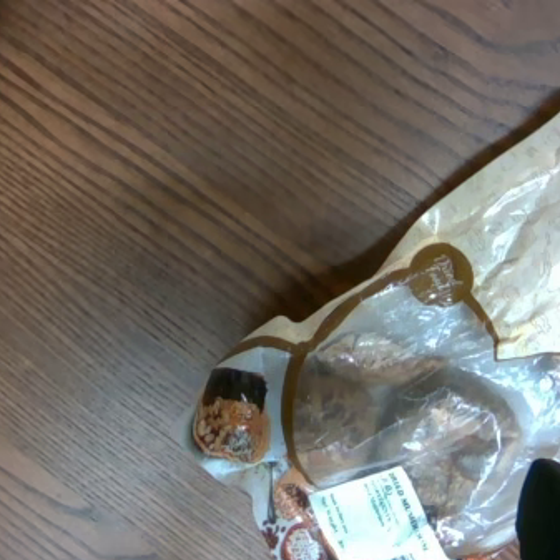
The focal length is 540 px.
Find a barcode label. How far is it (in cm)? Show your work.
Location: (378, 532)
Edge pixels: (337, 554), (423, 511)
Size in the image = √((423 - 337)² + (554 - 511)²) = 96 px
Real size ≈ 3.9 cm
Depth = focal length · real size / size in the image = 540 · 3.9 / 96 = 21.9 cm
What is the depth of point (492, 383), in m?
0.197
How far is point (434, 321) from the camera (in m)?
0.200
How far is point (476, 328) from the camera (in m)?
0.196
